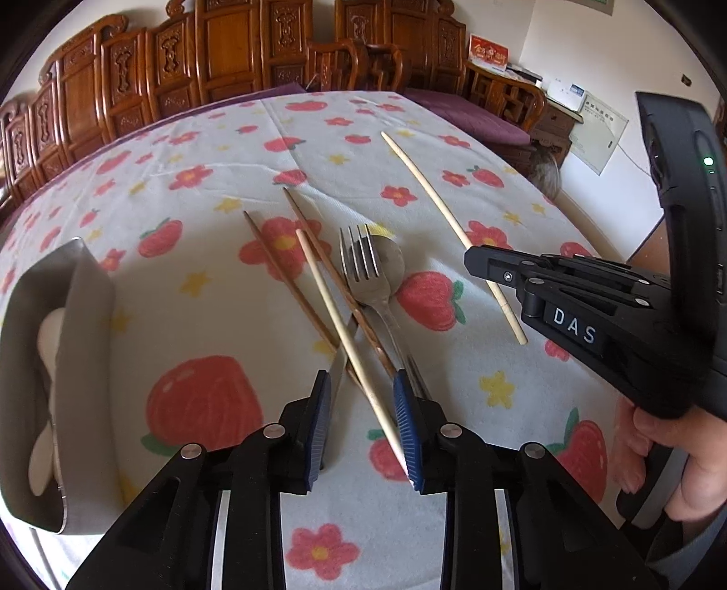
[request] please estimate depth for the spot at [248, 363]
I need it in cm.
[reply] 15.3 centimeters
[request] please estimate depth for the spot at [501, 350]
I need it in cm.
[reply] 17.5 centimeters
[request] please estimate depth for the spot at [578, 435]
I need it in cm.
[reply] 14.2 centimeters
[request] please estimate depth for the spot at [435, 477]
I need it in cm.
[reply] 6.7 centimeters
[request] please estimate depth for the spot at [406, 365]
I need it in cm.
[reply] 15.9 centimeters
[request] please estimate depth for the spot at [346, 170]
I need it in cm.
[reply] 27.6 centimeters
